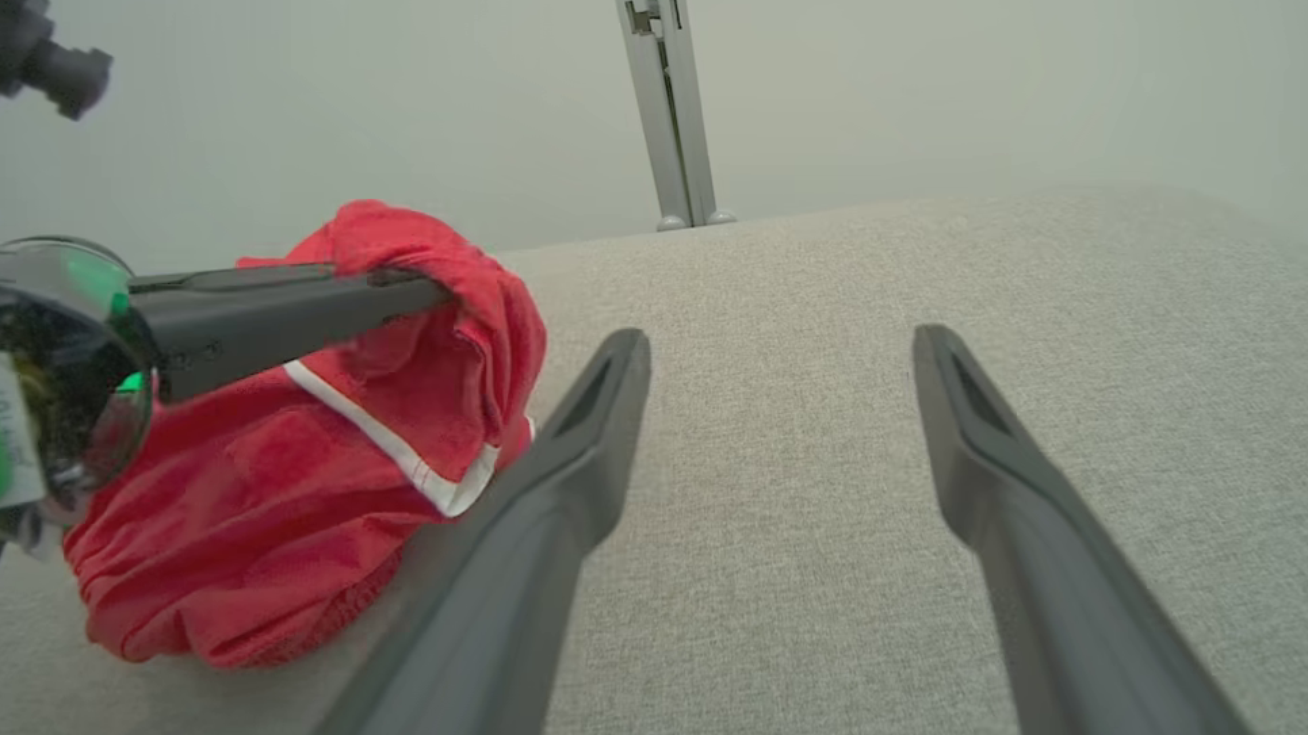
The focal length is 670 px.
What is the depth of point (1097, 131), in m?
0.831
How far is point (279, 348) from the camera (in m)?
0.194
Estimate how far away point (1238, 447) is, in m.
0.266
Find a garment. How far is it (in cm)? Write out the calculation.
Pixel: (236, 542)
Endpoints: (196, 652), (457, 236)
Size in the image = √((457 - 196)² + (652 - 236)²) = 491 px
Physical size ≈ 14.0 cm
Distance = focal length × physical size / size in the image = 670 × 14.0 / 491 = 19.1 cm
